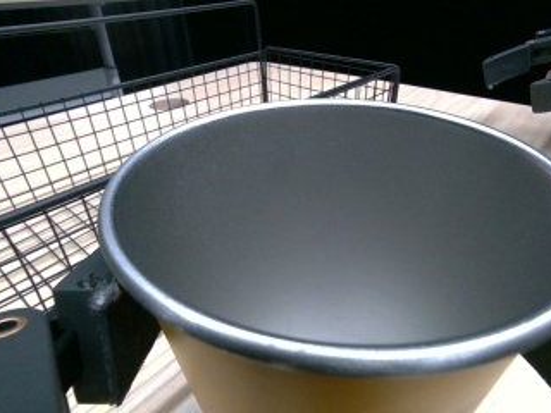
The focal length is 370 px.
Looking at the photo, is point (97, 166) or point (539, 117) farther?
point (539, 117)

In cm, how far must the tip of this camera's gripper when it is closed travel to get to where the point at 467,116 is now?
37.0

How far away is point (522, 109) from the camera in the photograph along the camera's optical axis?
41.9cm

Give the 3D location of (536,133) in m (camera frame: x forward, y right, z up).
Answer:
(0.358, 0.260, 0.073)

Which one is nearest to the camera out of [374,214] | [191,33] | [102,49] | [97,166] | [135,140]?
[374,214]

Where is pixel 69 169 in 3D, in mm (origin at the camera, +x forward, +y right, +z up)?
(331, -179, 32)

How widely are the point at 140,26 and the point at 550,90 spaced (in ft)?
7.81

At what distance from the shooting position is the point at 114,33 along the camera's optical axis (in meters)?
2.11

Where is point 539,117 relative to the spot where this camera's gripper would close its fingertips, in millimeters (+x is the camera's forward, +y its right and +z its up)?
(282, 274, 104)

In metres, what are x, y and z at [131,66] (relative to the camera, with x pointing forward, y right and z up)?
(2.248, -0.855, 0.839)

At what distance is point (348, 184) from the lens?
3.87 inches

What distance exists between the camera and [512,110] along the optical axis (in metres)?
0.41

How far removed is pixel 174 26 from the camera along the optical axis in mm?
2333

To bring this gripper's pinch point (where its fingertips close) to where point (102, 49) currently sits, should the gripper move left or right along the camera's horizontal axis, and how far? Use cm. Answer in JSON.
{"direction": "left", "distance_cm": 83.9}

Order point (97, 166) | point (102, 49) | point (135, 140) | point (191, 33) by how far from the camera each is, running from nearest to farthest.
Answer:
point (97, 166) → point (135, 140) → point (191, 33) → point (102, 49)

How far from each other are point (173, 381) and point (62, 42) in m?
2.11

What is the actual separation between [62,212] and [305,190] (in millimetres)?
234

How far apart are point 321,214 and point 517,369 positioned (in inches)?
4.79

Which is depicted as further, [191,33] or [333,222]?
[191,33]

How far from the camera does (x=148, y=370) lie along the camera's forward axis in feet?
0.53

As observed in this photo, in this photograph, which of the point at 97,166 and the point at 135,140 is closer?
the point at 97,166

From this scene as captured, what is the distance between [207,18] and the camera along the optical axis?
1.45 m

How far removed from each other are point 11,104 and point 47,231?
1.82 m

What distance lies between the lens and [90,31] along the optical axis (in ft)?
6.17

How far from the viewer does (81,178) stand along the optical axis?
1.049 ft

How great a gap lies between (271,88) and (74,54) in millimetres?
1772
